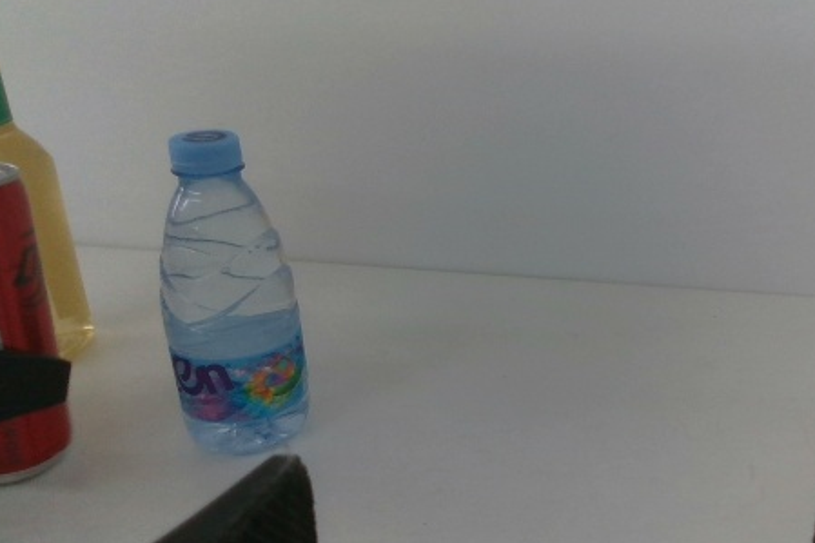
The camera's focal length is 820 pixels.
Q1. Which half of the photo, right or left, would you crop off to get rid of the round blue cap seen at (202, 149)?
A1. left

Q2. If the picture were flipped upside down, would the round blue cap seen at (202, 149) be below the bottle seen at (229, 309)?
A2. yes

